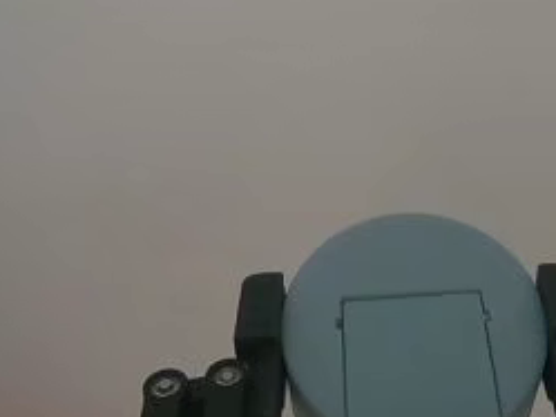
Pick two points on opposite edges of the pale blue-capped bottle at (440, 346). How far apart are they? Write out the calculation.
Real span ≈ 4.4 cm
Edge pixels: (282, 346), (545, 346)
Span in pixels = 545 - 282 = 263 px
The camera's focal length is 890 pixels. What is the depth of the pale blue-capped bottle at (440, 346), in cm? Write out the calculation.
Distance from the camera = focal length · real span / span in pixels = 890 · 4.4 / 263 = 14.9 cm
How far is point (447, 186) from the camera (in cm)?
40.5
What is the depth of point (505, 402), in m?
0.141
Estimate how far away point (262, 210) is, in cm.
42.2
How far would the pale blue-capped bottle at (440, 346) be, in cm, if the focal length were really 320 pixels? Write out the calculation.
Distance from the camera = focal length · real span / span in pixels = 320 · 4.4 / 263 = 5.4 cm
